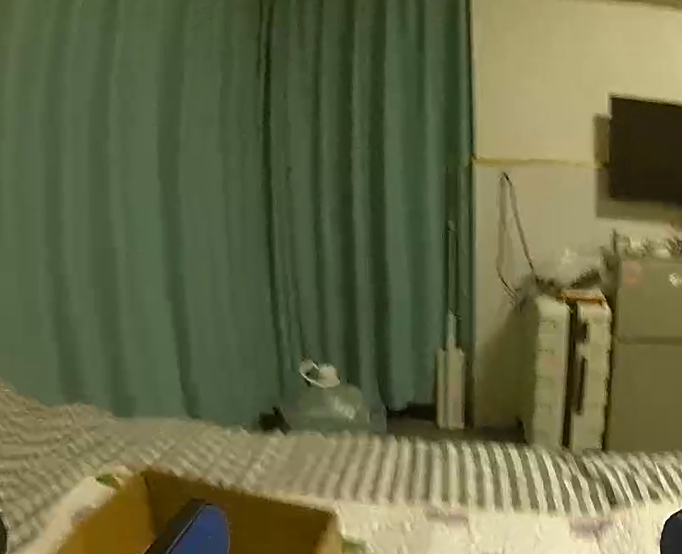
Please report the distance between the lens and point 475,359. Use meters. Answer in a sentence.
From the viewpoint of this photo, point 475,359 is 2.2 m away.
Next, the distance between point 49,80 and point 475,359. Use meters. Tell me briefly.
Straight-line distance, point 49,80 to point 475,359: 1.9 m.
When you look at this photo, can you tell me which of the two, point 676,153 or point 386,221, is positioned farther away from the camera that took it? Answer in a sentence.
Of point 676,153 and point 386,221, the one farther from the camera is point 386,221.
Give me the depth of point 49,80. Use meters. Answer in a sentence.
From the viewpoint of this photo, point 49,80 is 1.1 m away.
